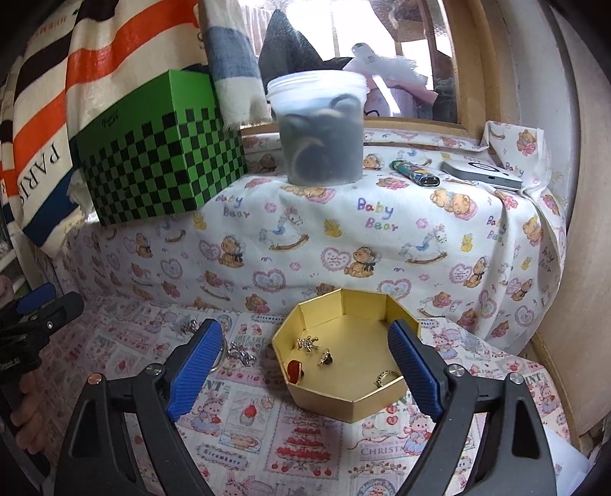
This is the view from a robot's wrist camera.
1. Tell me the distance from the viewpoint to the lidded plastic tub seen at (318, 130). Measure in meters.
Around 0.173 m.
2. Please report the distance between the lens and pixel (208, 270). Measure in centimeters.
That's 24.8 cm.
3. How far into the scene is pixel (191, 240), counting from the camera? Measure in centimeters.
22.9 cm or so.
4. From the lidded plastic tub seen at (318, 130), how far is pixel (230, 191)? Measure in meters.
0.103 m or so.
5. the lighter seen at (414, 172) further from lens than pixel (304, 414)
yep
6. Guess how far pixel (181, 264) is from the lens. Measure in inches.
Its depth is about 9.9 in.
